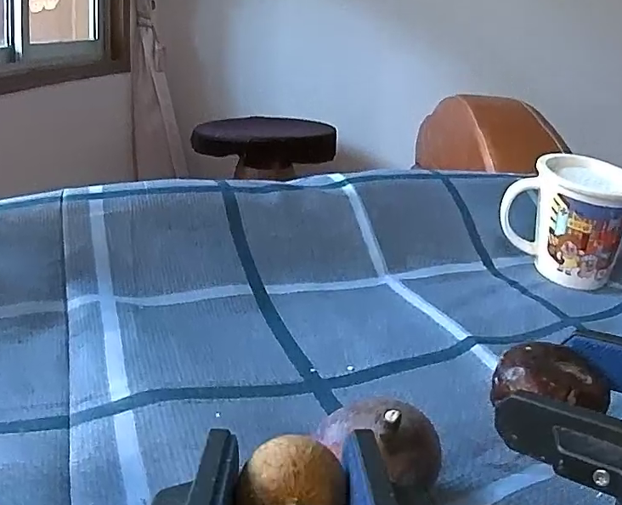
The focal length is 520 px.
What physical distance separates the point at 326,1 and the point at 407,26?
400 mm

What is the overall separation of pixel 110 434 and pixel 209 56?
255.1 cm

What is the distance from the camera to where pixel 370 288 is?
382 mm

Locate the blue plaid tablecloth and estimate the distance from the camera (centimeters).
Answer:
(195, 320), 31.9 centimeters

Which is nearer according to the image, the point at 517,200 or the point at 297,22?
the point at 517,200

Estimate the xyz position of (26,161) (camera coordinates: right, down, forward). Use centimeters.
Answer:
(-96.9, -33.8, 159.6)

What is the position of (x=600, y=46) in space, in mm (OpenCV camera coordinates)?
(1432, -1056, 2167)

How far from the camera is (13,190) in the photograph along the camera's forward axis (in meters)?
1.534

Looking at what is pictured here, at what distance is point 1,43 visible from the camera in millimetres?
1491

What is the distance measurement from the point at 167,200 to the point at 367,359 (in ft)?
0.652

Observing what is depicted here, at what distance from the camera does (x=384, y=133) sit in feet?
8.296

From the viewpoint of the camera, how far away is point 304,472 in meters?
0.101

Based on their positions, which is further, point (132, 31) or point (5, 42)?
point (132, 31)

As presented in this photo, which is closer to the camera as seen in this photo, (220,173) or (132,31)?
(132,31)

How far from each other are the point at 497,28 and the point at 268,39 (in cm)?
111.0

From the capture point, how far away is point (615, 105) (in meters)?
2.262

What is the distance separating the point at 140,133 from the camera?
238.0 cm

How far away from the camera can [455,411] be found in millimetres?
255
